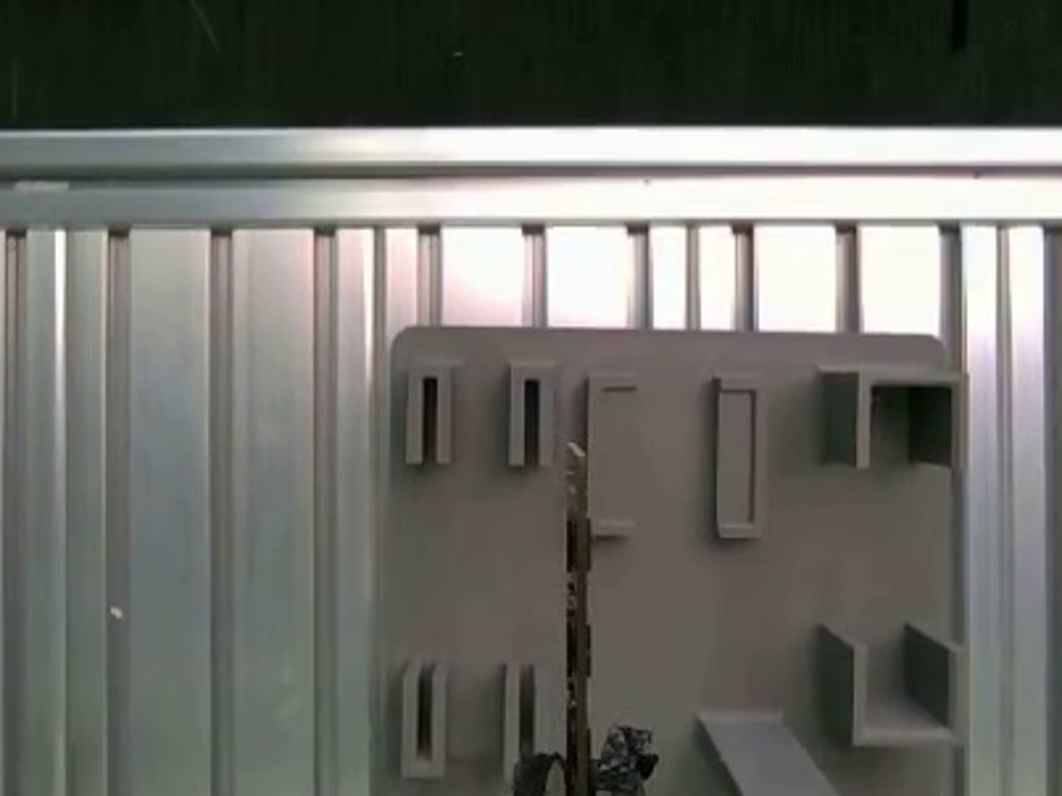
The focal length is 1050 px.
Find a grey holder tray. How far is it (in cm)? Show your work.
Location: (770, 473)
Endpoints: (380, 608), (952, 618)
Size in the image = √((952 - 380)² + (618 - 608)²) = 572 px
Real size ≈ 21.3 cm
Distance from the camera = focal length × real size / size in the image = 1050 × 21.3 / 572 = 39.1 cm
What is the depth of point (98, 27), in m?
1.218
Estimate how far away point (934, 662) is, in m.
0.362
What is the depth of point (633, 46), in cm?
120.7
